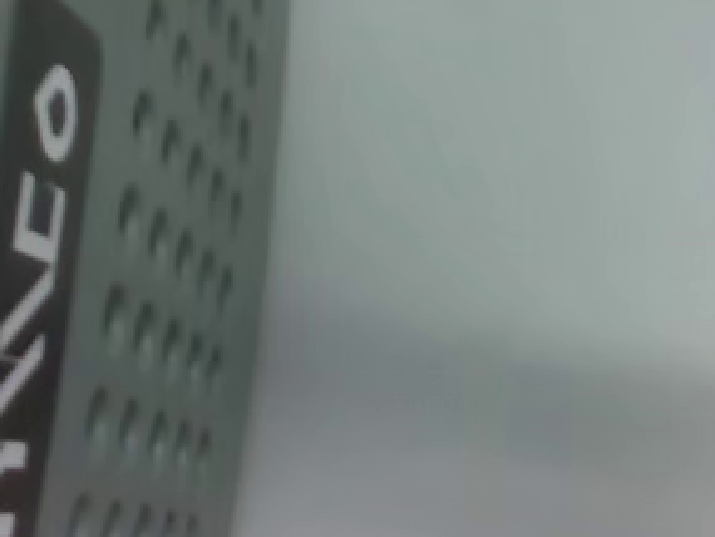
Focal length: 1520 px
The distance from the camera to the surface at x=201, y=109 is eighteen centimetres.
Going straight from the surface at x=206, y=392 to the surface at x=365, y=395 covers four centimetres.
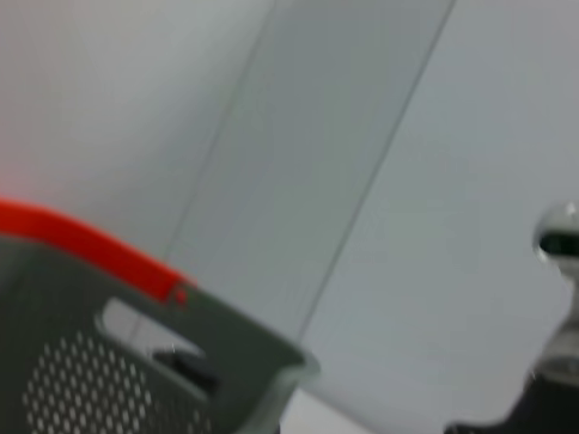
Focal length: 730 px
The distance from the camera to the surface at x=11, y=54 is forty-seven centimetres.
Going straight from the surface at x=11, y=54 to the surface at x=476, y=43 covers sixty-five centimetres.
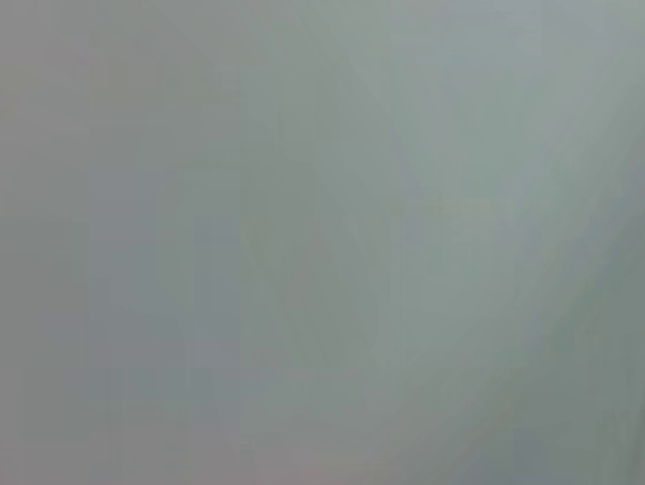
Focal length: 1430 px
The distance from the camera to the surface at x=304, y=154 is forty-two centimetres.
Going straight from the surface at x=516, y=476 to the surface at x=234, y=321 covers seventeen centimetres.
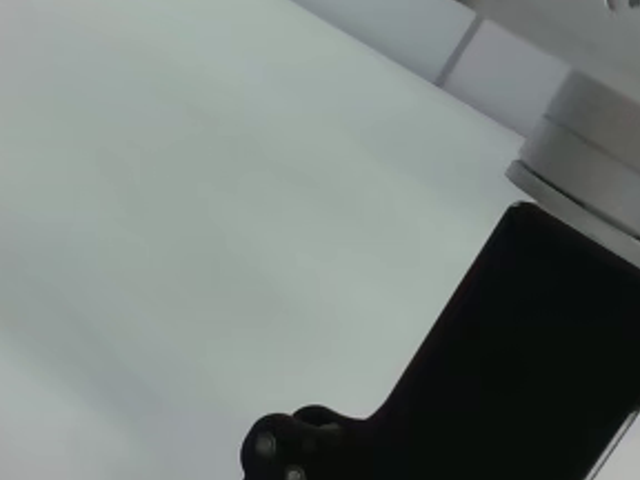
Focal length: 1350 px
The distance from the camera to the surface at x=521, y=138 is eighty-eight centimetres.
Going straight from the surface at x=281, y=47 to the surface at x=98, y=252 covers thirty-three centimetres.
